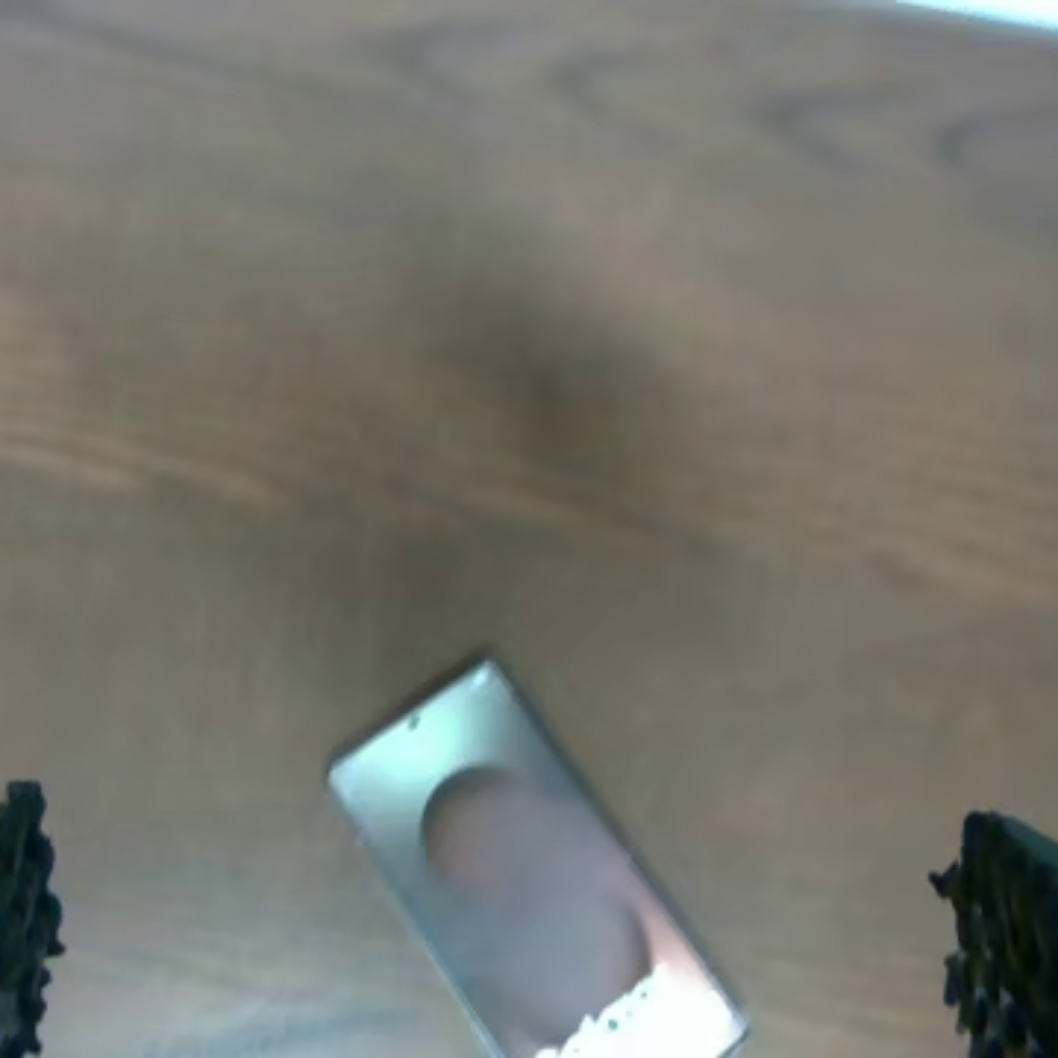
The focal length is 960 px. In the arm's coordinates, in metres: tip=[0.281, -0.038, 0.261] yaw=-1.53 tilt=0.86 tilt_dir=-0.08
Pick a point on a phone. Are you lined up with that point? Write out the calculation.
Phone: at (574, 971)
Going straight down, the gripper lands at: (422, 908)
Gap right in the picture ~ 0.054 m
Gap up in the picture ~ -0.020 m
Picture right, in the arm's axes = (cos(yaw), sin(yaw)) = (cos(-1.53), sin(-1.53)) = (0.041, -0.999)
Picture up, in the arm's axes = (-sin(yaw), cos(yaw)) = (0.999, 0.041)
Move = gap right * picture right + gap up * picture up = 0.054 * (0.041, -0.999) + (-0.020) * (0.999, 0.041) = (-0.018, -0.055) m
Goal = tip + move = (0.281, -0.038) + (-0.018, -0.055) = (0.263, -0.093) m
Length of the move = sqrt((-0.018)**2 + (-0.055)**2) = 0.058 m
Lined up (within 0.02 m)? 0.058 >= 0.02, so no
